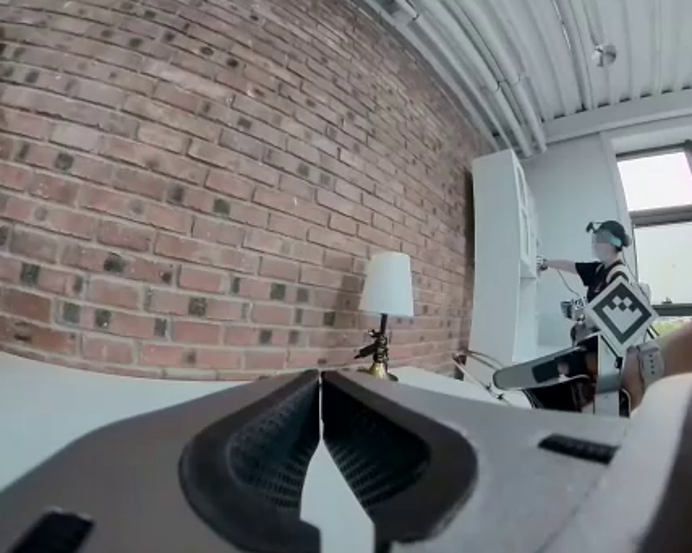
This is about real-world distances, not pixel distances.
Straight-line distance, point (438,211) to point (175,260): 113 cm.
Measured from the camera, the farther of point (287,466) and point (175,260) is point (175,260).
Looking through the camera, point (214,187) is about 48 cm away.
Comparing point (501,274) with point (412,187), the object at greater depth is point (501,274).
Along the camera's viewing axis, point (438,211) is 116 cm out.
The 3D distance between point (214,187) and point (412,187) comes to 81 cm.
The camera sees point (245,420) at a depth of 6 cm.
